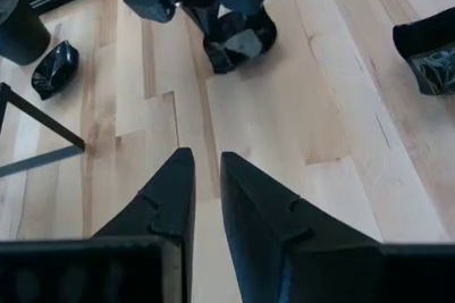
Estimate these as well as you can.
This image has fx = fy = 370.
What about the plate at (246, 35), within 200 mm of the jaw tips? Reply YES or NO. NO
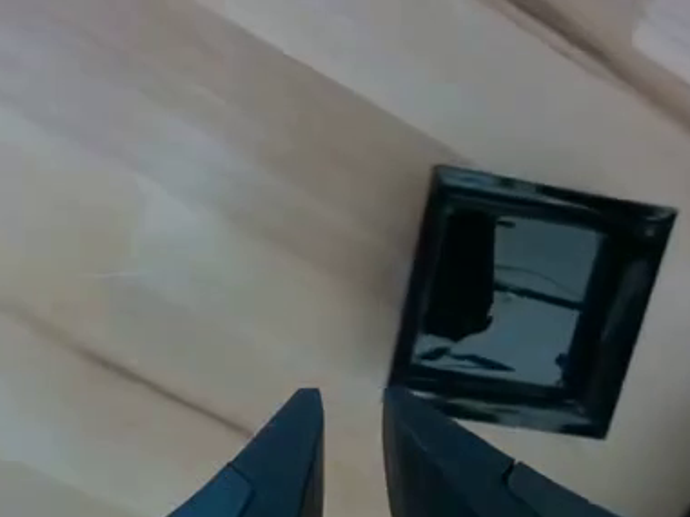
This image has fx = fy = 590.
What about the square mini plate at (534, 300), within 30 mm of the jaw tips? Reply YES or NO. NO
